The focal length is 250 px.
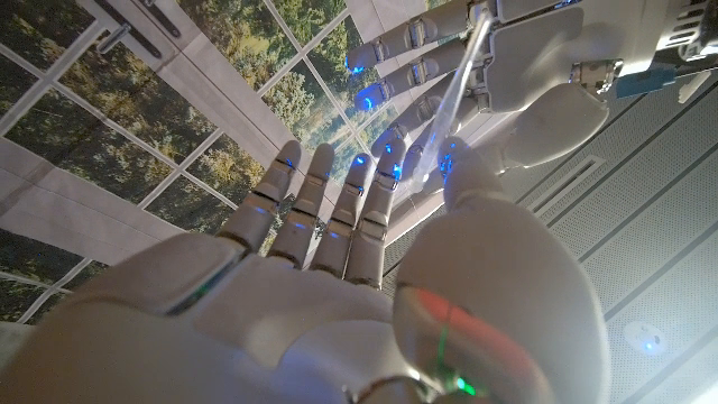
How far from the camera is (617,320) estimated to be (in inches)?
37.79

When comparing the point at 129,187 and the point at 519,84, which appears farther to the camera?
the point at 129,187

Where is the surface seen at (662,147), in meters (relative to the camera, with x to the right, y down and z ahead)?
(1.464, -0.286, 1.231)

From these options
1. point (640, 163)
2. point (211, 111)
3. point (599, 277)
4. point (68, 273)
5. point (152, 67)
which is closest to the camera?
point (152, 67)

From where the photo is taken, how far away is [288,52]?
47.3 cm

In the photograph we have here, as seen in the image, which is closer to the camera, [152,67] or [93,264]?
[152,67]

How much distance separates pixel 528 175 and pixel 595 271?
1.868 ft

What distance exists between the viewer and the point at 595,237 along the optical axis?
1137 millimetres

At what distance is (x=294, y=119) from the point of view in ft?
1.777

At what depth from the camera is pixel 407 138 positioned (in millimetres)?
216

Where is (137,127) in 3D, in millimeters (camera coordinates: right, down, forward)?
(-397, -136, 442)

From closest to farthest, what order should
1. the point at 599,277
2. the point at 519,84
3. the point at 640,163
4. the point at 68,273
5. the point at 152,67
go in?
the point at 519,84 < the point at 152,67 < the point at 68,273 < the point at 599,277 < the point at 640,163

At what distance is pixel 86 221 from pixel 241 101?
371mm

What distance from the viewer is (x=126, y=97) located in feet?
1.362

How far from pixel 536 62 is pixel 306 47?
1.405 ft

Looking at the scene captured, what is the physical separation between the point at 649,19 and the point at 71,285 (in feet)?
3.030

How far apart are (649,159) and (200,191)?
1889 millimetres

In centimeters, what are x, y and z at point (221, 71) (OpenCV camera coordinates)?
(-25.3, -23.0, 44.7)

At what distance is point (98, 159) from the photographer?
442mm

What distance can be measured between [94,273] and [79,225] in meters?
0.121

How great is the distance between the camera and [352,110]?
1.906 ft

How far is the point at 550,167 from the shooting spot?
56.09 inches

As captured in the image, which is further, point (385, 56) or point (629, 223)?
point (629, 223)
